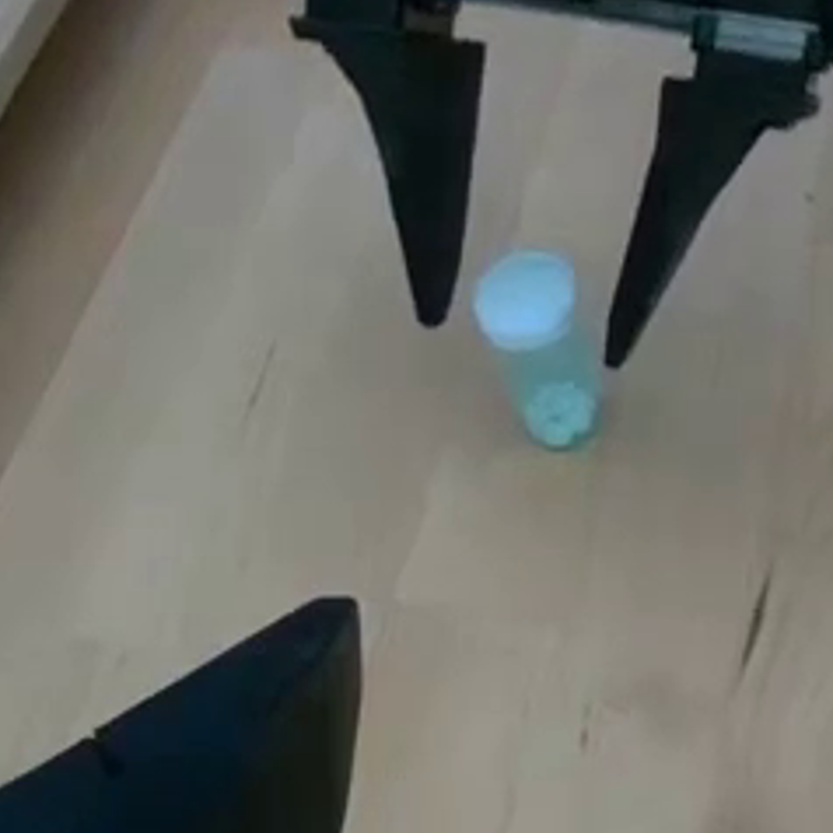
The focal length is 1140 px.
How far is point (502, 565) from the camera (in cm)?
31.6
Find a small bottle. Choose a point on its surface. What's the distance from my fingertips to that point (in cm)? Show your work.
Where the fingertips would meet: pixel (633, 667), depth ≈ 11.0 cm
Small bottle: pixel (530, 288), depth ≈ 28.4 cm
Forward = object depth − fingertip depth = 28.4 − 11.0 = 17.4 cm
Right of the fingertips ≈ -1.0 cm
Down from the fingertips ≈ -6.4 cm
Distance = √(forward² + right² + down²) = √(17.4² + (-1.0)² + (-6.4)²) = 18.6 cm
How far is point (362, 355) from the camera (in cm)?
36.0
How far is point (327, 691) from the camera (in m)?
0.096
